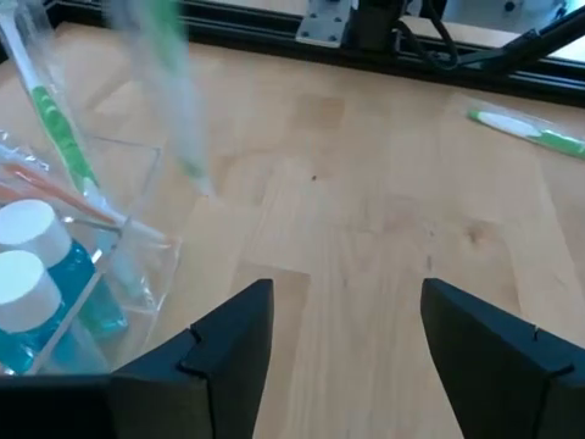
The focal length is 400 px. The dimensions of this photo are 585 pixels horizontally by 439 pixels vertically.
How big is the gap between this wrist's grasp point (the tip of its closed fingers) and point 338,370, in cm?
12.7

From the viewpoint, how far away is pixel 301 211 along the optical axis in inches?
11.62

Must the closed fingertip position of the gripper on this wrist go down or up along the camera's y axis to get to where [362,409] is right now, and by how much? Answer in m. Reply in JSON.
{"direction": "down", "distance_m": 0.080}

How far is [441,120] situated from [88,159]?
12.47 inches

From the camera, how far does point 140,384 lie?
0.138 feet

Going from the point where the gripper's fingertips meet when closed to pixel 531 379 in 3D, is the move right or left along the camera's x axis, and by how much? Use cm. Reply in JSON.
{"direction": "right", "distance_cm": 2.2}

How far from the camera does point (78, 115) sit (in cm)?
35.6

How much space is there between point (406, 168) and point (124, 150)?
235 mm

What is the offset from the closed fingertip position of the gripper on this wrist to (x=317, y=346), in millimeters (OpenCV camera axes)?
(0, 53, 117)

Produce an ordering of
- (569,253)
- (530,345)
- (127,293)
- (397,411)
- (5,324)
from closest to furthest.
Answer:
1. (530,345)
2. (5,324)
3. (397,411)
4. (127,293)
5. (569,253)

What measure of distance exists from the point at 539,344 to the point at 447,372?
2.7 cm

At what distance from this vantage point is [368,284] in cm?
25.5

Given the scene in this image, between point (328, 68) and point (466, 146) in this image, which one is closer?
point (466, 146)

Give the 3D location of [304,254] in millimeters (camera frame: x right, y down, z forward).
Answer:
(8, 24, 269)

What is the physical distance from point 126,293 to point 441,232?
0.719ft

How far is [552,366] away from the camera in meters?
0.06

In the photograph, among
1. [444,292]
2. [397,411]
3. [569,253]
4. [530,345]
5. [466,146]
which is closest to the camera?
[530,345]

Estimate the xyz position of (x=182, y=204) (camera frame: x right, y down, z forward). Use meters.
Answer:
(-0.081, -0.011, 0.294)

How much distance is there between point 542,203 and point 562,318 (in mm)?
110

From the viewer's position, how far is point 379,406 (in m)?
0.21

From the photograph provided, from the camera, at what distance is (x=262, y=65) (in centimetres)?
43.3

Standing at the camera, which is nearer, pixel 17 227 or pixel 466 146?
pixel 17 227

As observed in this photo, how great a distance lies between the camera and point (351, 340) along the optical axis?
230 mm

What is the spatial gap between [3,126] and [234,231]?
0.23 m

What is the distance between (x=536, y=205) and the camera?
31.2 centimetres

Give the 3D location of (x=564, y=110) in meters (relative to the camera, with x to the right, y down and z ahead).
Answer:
(0.296, -0.119, 0.414)

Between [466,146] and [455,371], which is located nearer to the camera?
[455,371]
